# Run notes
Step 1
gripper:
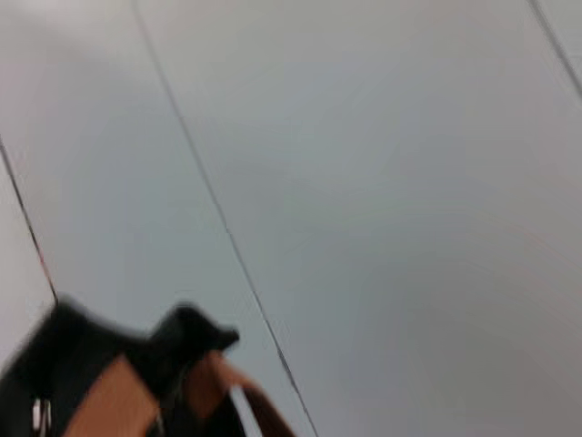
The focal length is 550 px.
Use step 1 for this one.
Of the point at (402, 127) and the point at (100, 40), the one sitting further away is the point at (100, 40).
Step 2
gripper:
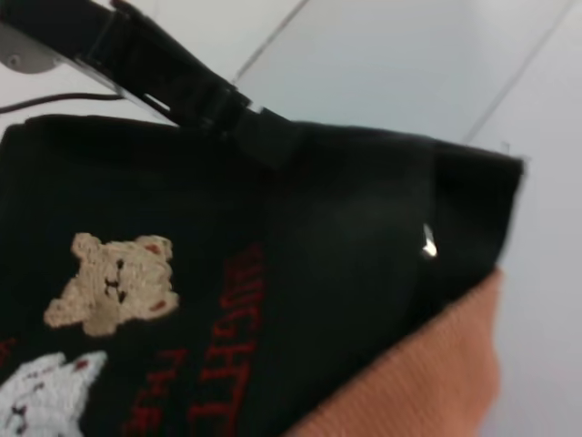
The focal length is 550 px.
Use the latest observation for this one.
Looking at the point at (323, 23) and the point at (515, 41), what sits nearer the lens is the point at (515, 41).
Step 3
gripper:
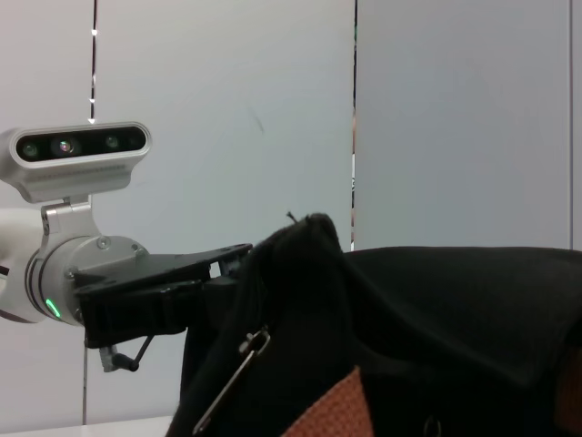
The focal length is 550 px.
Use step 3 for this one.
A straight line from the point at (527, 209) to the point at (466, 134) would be 13.4 centimetres long.
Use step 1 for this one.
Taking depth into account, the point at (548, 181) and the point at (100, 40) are 62.7 centimetres apart.
